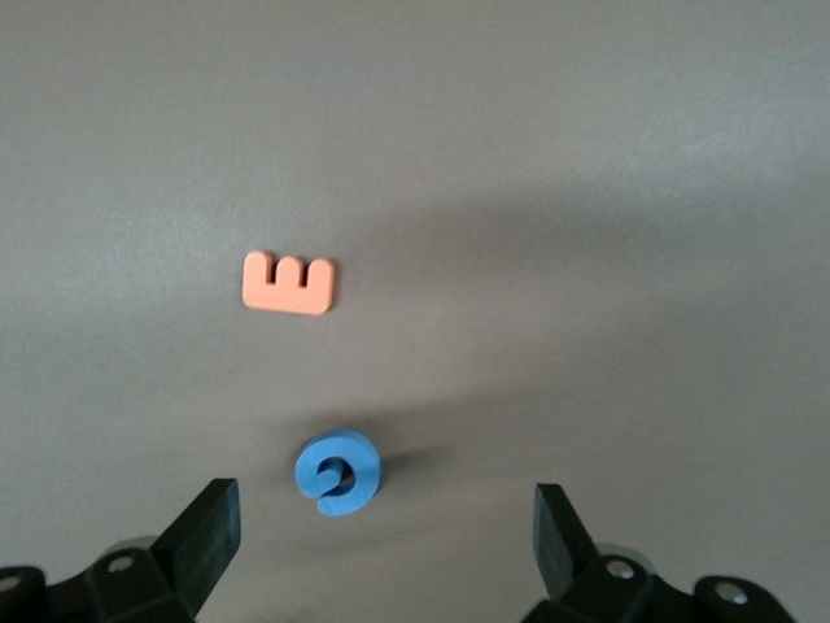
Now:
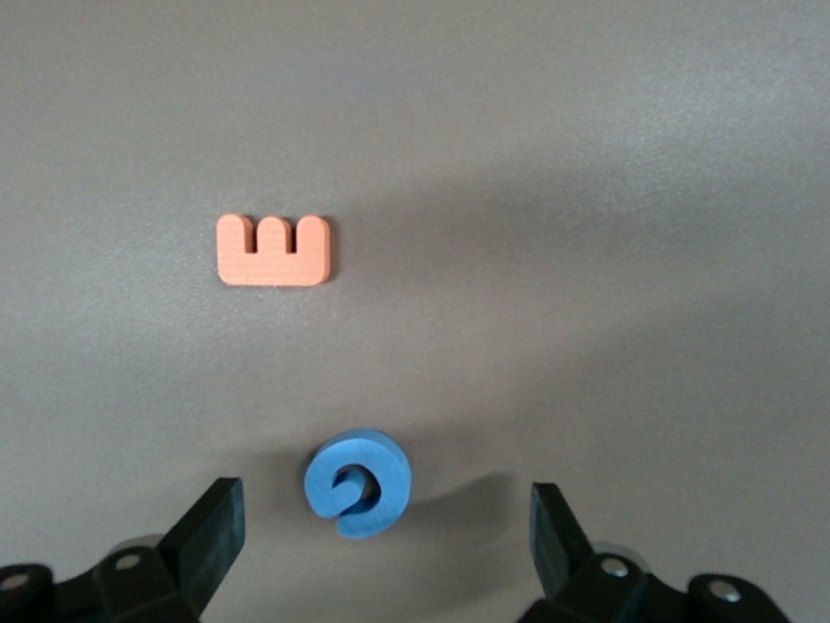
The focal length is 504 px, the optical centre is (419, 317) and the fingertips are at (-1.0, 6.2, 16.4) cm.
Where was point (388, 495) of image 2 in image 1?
[361, 483]
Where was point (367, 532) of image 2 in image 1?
[342, 511]
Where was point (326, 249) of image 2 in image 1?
[331, 285]
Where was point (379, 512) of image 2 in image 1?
[352, 495]
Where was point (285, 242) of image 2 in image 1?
[298, 277]
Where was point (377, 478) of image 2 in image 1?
[353, 469]
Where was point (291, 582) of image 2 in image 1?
[276, 546]
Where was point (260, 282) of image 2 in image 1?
[275, 307]
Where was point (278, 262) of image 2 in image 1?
[291, 293]
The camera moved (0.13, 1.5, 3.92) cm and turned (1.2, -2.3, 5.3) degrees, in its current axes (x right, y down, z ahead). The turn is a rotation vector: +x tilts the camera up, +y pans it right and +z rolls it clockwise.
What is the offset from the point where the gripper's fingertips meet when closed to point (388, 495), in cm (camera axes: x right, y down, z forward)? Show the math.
In image 1: (361, 483)
Lens distortion: small
Without the rotation = (361, 483) rotated by (-1.2, 2.3, -5.3) degrees = (397, 498)
Shift in x = 397 - 388 = 9 px, too small to triangulate
Estimated depth: about 15.4 cm
Right of the camera = (x - centre x) * depth / focal length = (388 - 419) * 15.4 / 504 = -0.9 cm
Down from the camera = (y - centre y) * depth / focal length = (495 - 317) * 15.4 / 504 = 5.4 cm
Offset = (right, down, depth) - fingertips = (-0.9, 5.4, 15.4) - (-1.0, 6.2, 16.4) = (0.1, -0.8, -1.0) cm
Between the fingers? yes
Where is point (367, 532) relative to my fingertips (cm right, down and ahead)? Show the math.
In image 1: (342, 511)
Lens distortion: small
Without the rotation = (342, 511) rotated by (-1.2, 2.3, -5.3) degrees = (381, 528)
Shift in x = 381 - 367 = 14 px
Pixels from centre = 381 - 419 = -38 px
Depth = (focal length * move right - pixels from centre * move ahead) / shift = (504 * 0.13 - (-38) * 3.92) / 14 = (65.52 - (-148.96)) / 14 = 214.48 / 14 = 15.3 cm
Right of the camera = (x - centre x) * depth / focal length = (367 - 419) * 15.3 / 504 = -1.6 cm
Down from the camera = (y - centre y) * depth / focal length = (532 - 317) * 15.3 / 504 = 6.5 cm
Offset = (right, down, depth) - fingertips = (-1.6, 6.5, 15.3) - (-1.0, 6.2, 16.4) = (-0.6, 0.3, -1.1) cm
Between the fingers? yes
